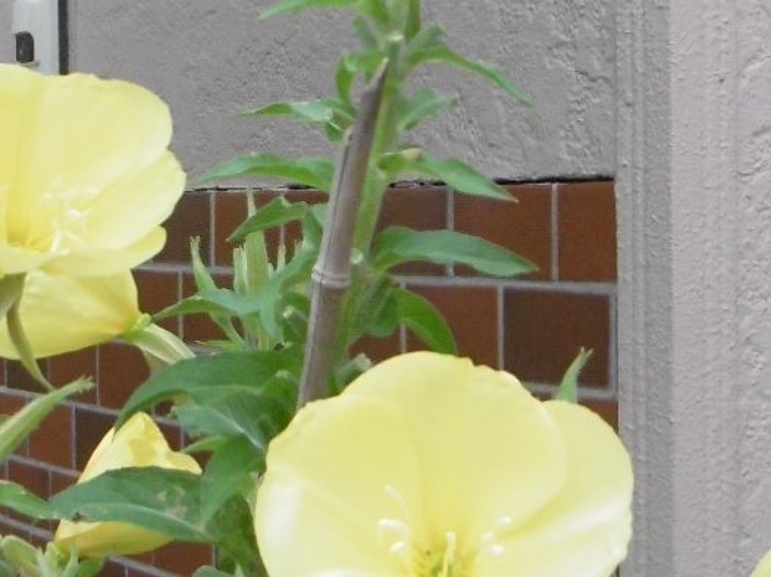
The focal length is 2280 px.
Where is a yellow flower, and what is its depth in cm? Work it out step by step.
Position in the image: (441, 508)
Endpoints: (254, 517), (627, 499)
Apparent span = √((627 − 254)² + (517 − 499)²) = 373 px
Actual span ≈ 7.2 cm
Depth = focal length × actual span / apparent span = 2280 × 7.2 / 373 = 44.0 cm
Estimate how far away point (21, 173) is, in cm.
50.3
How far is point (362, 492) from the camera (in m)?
0.44
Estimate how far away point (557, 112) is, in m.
0.84
